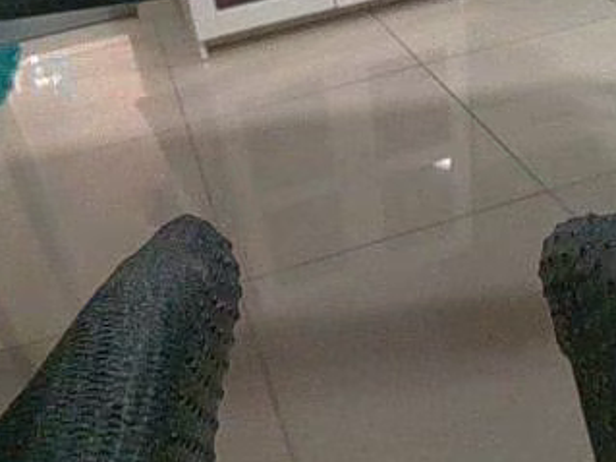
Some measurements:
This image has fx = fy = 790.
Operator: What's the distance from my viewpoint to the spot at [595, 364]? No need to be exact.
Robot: Its depth is about 9 centimeters.
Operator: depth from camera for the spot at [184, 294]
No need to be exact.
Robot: Its depth is about 8 centimeters.
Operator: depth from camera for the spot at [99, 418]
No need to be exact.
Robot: It's roughly 6 centimeters from the lens.
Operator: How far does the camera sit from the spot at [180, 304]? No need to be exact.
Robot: It's roughly 8 centimeters from the lens.
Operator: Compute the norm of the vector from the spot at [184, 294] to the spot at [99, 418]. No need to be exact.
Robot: They're about 2 centimeters apart.
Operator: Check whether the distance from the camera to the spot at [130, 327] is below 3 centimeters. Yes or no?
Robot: no
